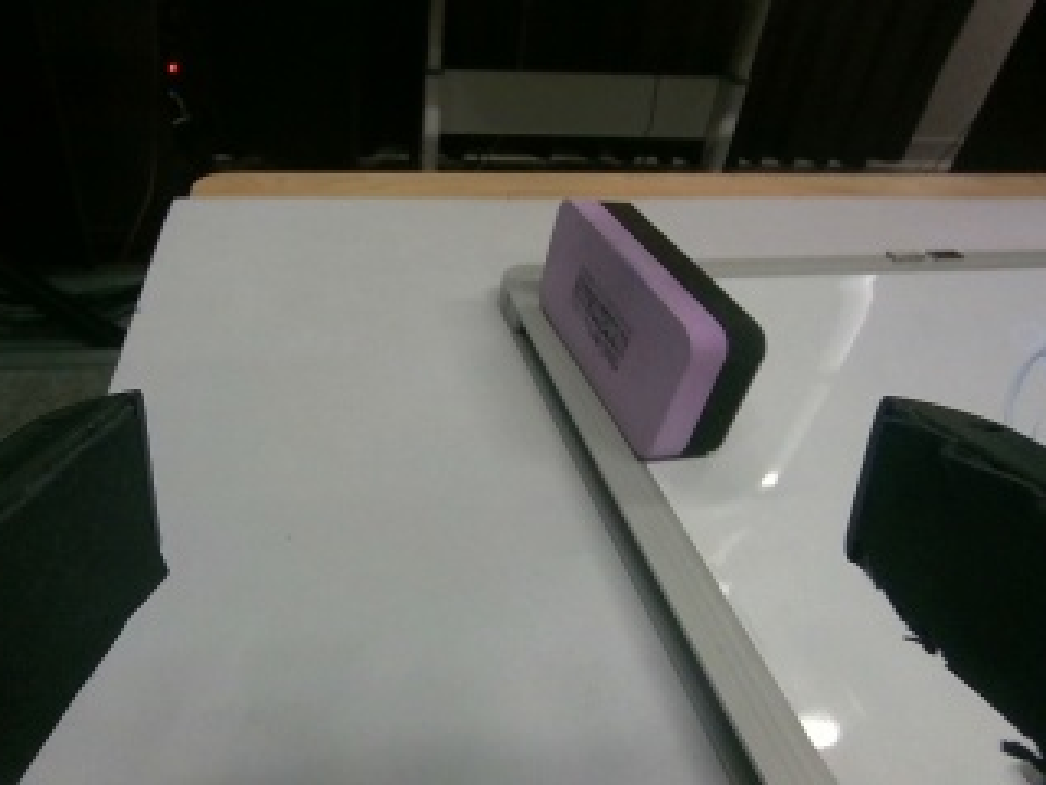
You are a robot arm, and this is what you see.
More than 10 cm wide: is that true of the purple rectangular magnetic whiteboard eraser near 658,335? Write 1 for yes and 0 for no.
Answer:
0
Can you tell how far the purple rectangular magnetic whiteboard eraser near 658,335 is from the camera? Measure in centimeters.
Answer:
about 22.7 cm
